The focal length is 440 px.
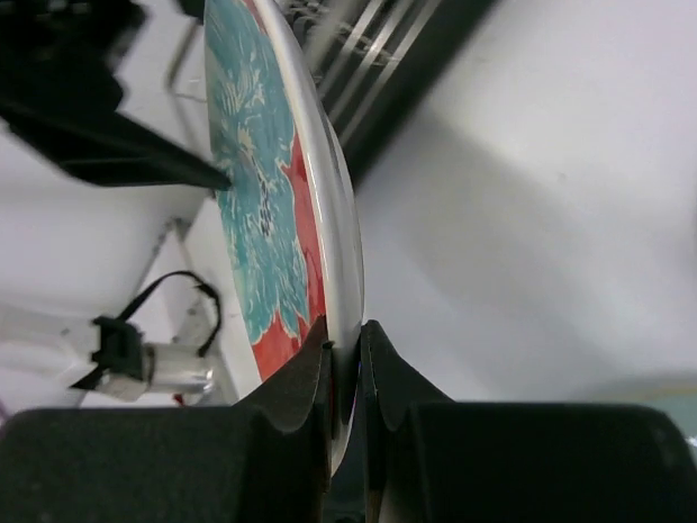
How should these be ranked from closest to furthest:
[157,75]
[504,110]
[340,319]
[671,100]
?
1. [340,319]
2. [671,100]
3. [504,110]
4. [157,75]

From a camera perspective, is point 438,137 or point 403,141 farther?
point 403,141

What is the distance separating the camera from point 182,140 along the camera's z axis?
0.78 metres

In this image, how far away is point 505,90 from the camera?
366 millimetres

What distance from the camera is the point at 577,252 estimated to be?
297 millimetres

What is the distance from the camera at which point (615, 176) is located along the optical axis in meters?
0.29

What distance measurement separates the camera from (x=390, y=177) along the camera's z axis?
44.3 centimetres

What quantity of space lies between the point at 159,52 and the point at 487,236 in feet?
1.96

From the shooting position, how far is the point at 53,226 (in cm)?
76.9

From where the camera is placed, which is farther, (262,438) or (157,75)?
(157,75)

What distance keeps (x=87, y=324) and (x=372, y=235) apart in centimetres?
34.4

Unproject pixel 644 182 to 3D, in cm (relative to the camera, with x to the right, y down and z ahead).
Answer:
(18.8, -5.0, 27.5)

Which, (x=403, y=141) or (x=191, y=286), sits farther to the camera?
(x=191, y=286)

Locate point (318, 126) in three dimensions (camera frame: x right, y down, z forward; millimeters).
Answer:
(-7, -34, 111)

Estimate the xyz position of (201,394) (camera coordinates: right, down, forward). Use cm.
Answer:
(-19.6, 17.8, 59.2)

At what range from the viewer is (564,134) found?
321 millimetres

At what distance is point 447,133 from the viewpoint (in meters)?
0.40

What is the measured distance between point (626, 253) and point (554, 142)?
0.331 feet

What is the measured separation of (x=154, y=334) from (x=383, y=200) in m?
0.53

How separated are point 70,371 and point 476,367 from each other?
42.8 centimetres

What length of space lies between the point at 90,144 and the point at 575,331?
30.1 centimetres

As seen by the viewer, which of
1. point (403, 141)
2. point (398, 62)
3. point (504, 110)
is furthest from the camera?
point (403, 141)

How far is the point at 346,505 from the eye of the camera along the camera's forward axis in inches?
14.83
